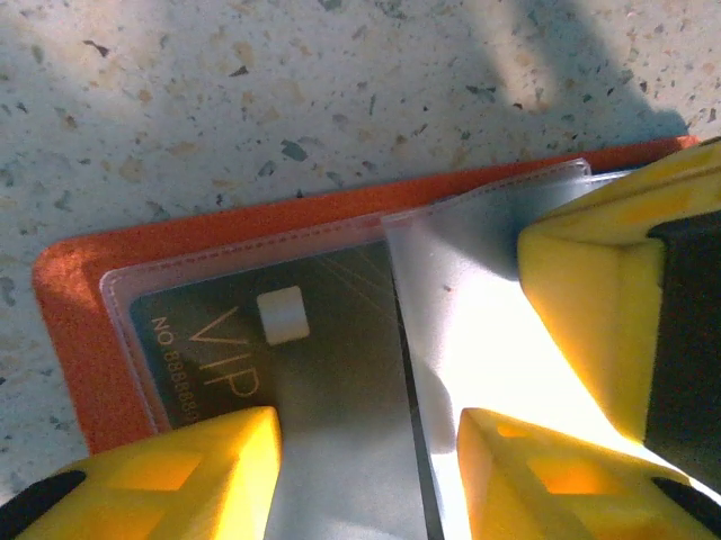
Exercise: find the lateral displacement from the fingertips to the dark grey VIP credit card. Measure in inches.
left: 0.7

To aim straight at the dark grey VIP credit card, how far up or down in the tool frame should the gripper travel (inches)?
up: 0.8

